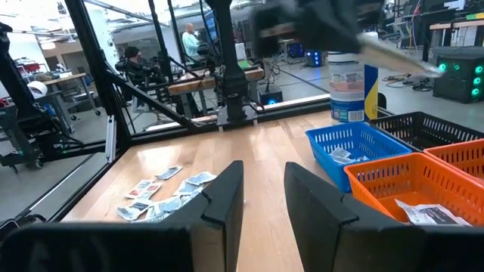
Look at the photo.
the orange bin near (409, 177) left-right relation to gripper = Right
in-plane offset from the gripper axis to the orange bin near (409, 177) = Right by 0.239 metres; down by 0.129 metres
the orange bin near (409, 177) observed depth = 0.363 metres
